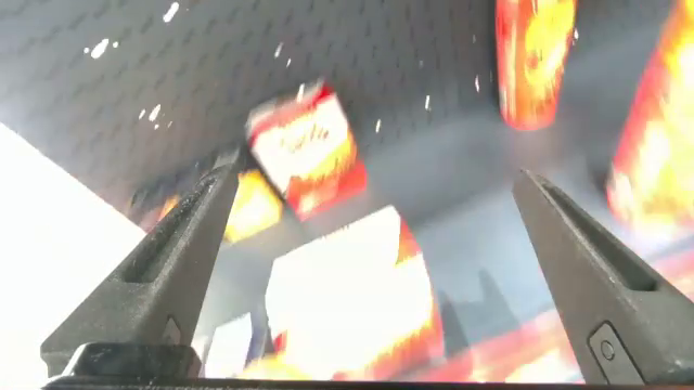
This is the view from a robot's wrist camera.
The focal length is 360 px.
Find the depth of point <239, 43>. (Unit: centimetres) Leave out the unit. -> 37.2
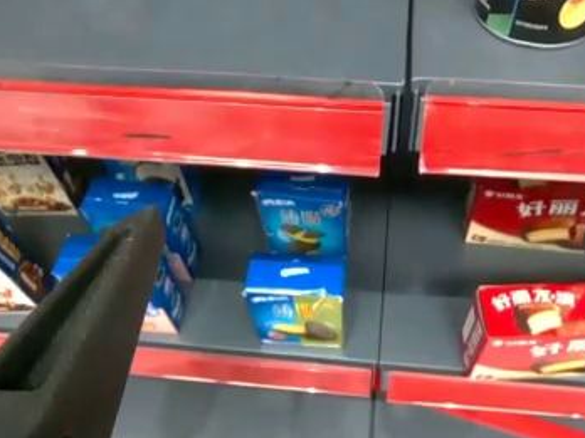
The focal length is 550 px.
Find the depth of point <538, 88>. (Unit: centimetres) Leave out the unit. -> 26.6
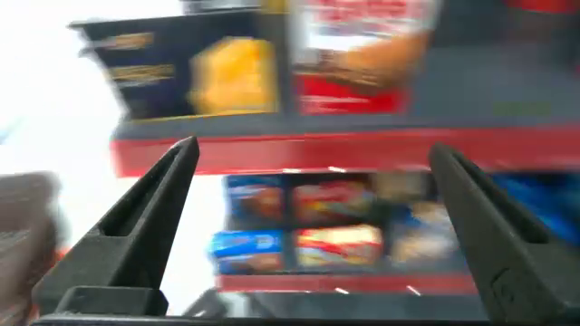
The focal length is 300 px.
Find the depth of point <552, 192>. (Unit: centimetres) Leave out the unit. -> 61.1
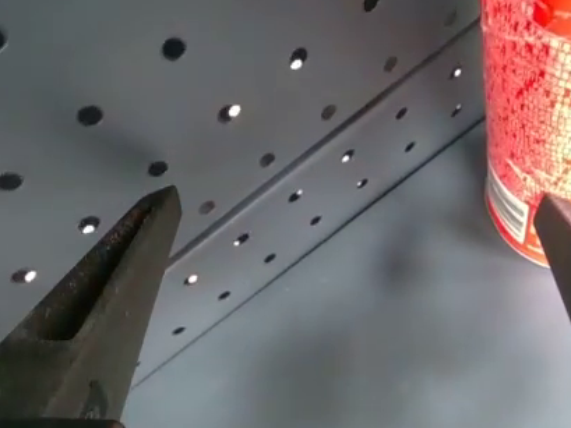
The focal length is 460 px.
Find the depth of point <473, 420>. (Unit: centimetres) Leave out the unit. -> 15.4
